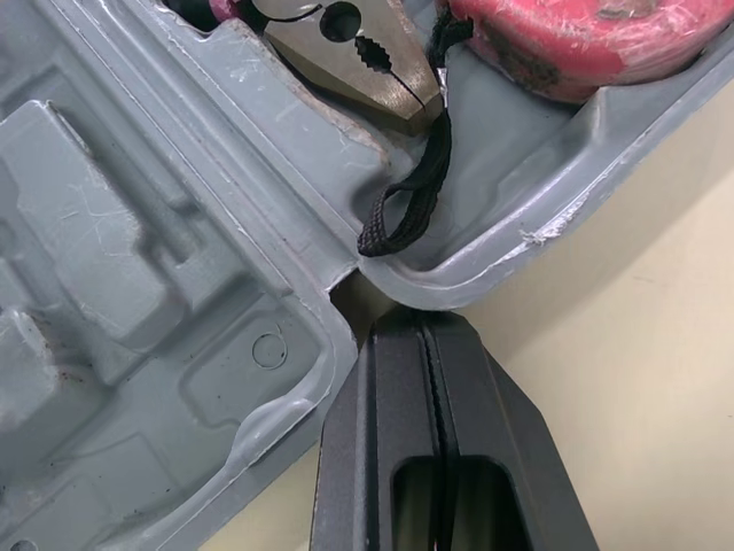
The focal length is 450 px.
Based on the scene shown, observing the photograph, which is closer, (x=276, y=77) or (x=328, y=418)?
(x=328, y=418)

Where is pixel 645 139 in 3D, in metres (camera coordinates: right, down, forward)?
(0.050, -0.024, 0.081)

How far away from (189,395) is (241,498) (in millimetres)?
29

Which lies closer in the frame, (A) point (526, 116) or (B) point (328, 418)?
(B) point (328, 418)

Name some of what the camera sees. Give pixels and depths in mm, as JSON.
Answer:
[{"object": "tape measure", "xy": [572, 36], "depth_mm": 85}]

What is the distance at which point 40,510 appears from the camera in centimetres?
9.6

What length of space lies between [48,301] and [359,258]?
73 mm

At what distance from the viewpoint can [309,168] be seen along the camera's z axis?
3.71 inches

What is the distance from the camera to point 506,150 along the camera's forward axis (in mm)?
98

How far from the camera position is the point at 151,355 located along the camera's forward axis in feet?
0.321

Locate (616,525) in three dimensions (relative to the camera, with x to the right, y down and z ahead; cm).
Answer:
(4.9, 5.0, 8.9)

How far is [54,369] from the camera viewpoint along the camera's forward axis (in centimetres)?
9.3

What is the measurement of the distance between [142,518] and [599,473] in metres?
0.096

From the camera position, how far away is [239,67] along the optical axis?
0.101 metres

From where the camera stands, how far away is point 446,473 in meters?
0.059

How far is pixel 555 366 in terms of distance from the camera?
9.7 cm

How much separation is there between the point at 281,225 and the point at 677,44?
80 millimetres
